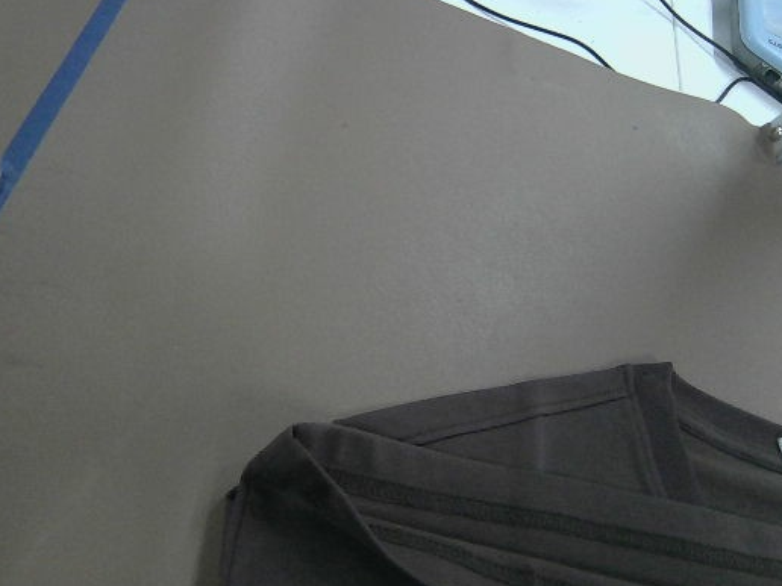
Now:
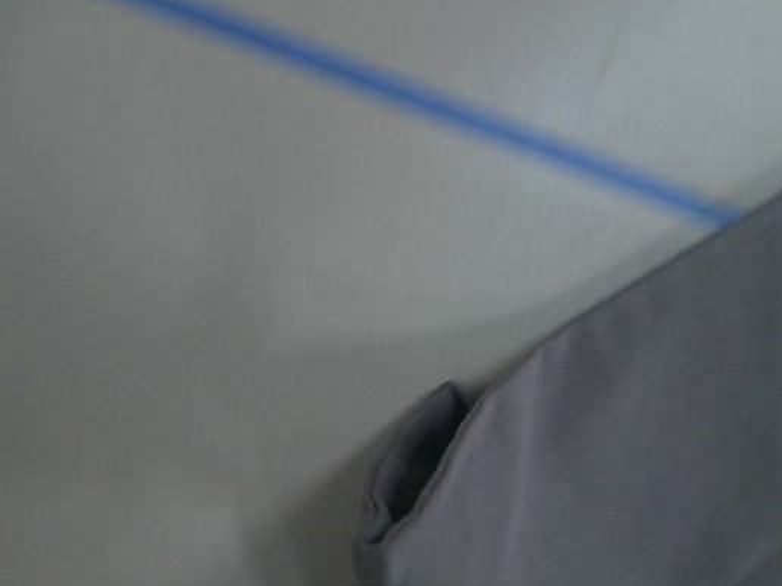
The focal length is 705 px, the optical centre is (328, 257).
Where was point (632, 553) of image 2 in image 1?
out of view
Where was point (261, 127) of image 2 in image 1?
out of view
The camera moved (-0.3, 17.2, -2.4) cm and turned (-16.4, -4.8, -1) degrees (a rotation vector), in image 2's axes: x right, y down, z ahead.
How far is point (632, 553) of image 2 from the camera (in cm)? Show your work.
Same point in image 1: out of view, so can't triangulate
Depth by eye ≈ 24.1 cm
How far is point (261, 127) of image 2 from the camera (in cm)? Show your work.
Same point in image 1: out of view, so can't triangulate
Depth by eye ≈ 24.3 cm
